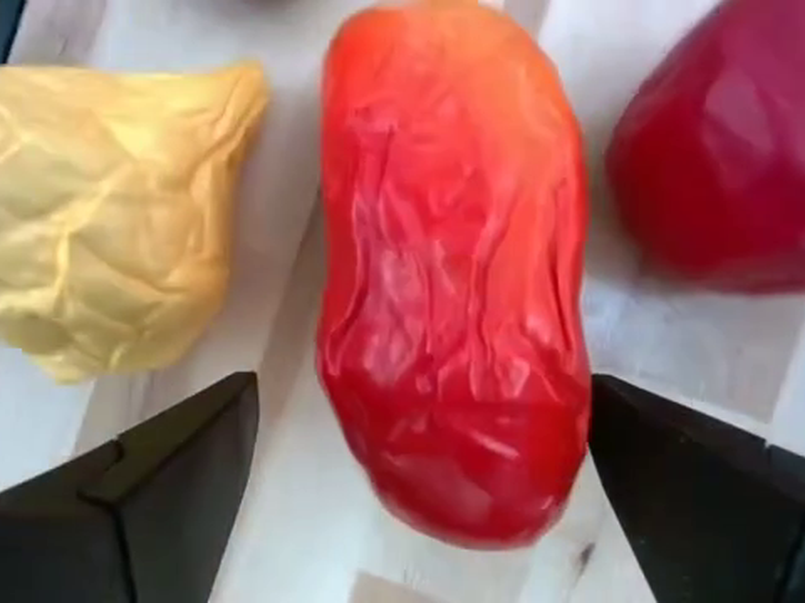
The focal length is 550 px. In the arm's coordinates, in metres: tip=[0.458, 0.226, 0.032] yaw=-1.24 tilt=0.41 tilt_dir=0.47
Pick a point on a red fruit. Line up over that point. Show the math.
Red fruit: at (455, 371)
Going straight down, the gripper lands at: (424, 396)
Offset right in the picture ≈ 0.004 m
Offset up in the picture ≈ 0.007 m
Picture right, in the arm's axes = (cos(yaw), sin(yaw)) = (cos(-1.24), sin(-1.24)) = (0.325, -0.946)
Picture up, in the arm's axes = (-sin(yaw), cos(yaw)) = (0.946, 0.325)
Move = offset right * picture right + offset up * picture up = 0.004 * (0.325, -0.946) + 0.007 * (0.946, 0.325) = (0.008, -0.002) m
New position = tip + move = (0.458, 0.226) + (0.008, -0.002) = (0.466, 0.224) m
Distance to move = sqrt(0.008^2 + (-0.002)^2) = 0.008 m
Lined up already (within 0.02 m)? 0.008 < 0.02, so yes
